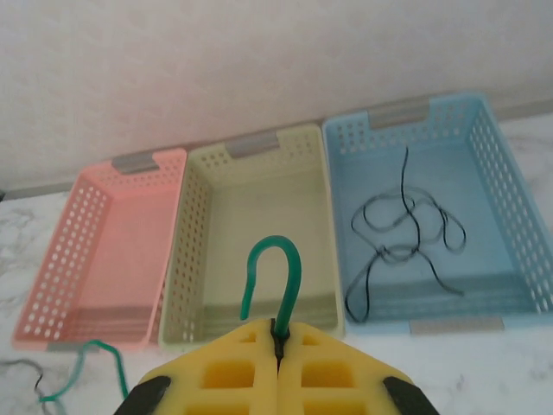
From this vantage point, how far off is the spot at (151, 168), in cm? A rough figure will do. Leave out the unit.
56

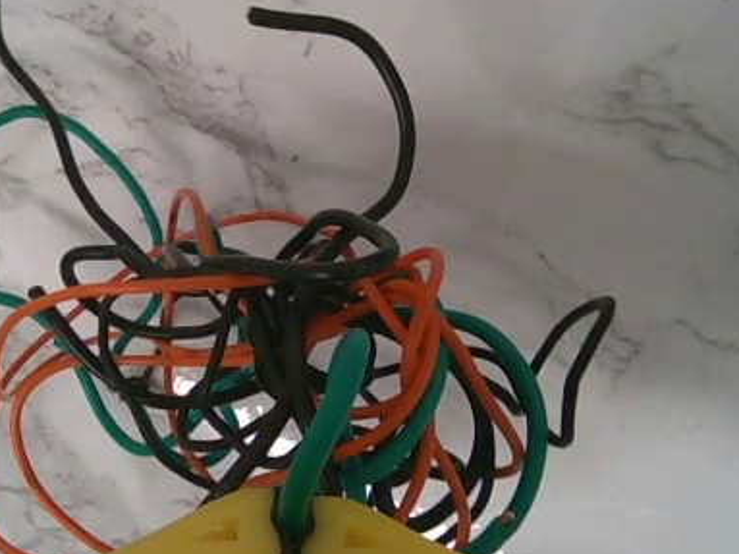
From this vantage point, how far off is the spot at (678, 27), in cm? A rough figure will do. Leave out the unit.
14

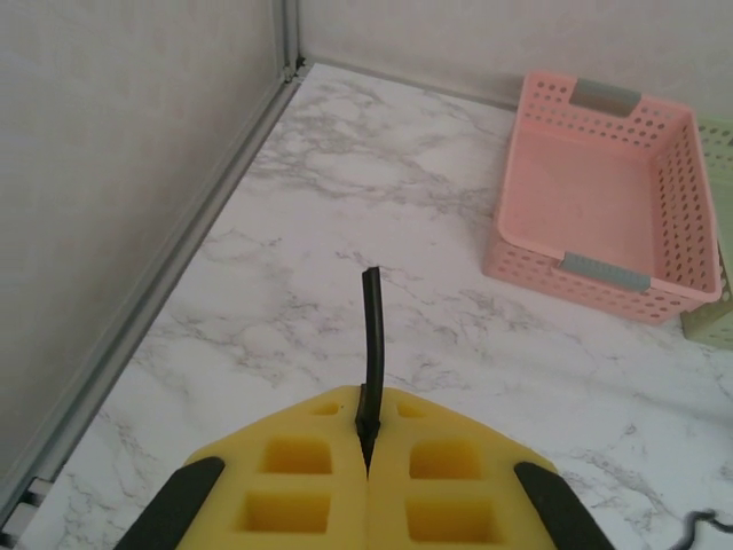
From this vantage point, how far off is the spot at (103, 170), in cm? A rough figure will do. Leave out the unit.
39

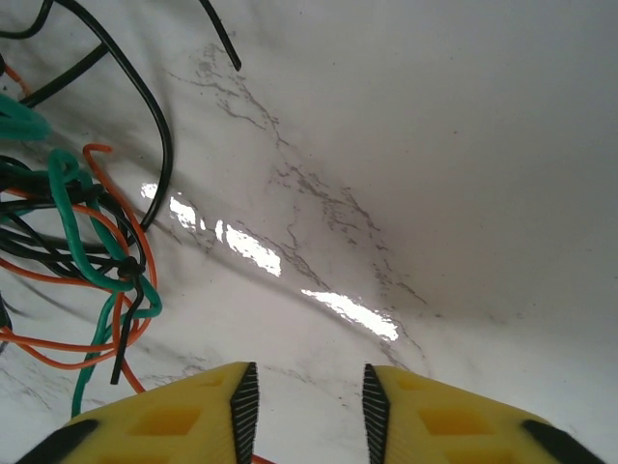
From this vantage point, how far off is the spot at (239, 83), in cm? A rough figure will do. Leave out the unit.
10

